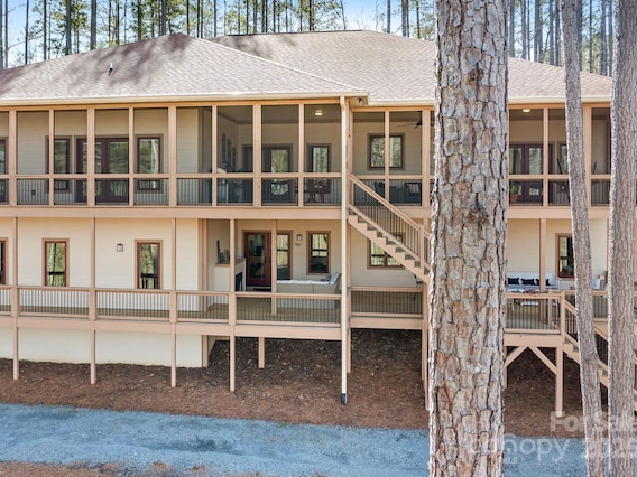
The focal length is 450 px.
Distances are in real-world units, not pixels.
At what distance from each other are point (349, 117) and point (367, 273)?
510 cm

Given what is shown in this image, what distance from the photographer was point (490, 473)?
2779 millimetres

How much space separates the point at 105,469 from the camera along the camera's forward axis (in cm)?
831

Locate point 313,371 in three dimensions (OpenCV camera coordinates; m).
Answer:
(-0.14, 3.62, 12.30)

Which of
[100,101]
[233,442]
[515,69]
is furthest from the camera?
[515,69]

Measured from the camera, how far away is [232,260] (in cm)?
1177

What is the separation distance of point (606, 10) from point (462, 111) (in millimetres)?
36041

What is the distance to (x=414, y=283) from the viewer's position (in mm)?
14064

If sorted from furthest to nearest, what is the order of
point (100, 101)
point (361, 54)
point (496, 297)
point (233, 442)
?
point (361, 54), point (100, 101), point (233, 442), point (496, 297)

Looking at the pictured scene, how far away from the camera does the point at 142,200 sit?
507 inches

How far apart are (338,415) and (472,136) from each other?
30.0ft

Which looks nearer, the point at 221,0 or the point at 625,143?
the point at 625,143

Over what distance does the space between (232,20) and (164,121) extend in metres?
22.2

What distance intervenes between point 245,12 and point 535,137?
2423 cm

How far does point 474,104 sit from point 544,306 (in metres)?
10.4

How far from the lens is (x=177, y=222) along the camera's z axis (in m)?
12.5

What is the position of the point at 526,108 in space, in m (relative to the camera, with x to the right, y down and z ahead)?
(5.38, -3.39, 11.85)

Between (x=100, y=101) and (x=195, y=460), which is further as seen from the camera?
(x=100, y=101)

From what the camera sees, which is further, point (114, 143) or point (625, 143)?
point (114, 143)

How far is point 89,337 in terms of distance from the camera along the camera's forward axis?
508 inches

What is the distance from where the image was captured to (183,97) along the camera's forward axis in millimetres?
11184

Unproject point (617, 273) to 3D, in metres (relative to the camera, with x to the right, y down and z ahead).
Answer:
(4.90, 0.58, 7.55)

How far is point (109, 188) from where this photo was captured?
42.8 feet
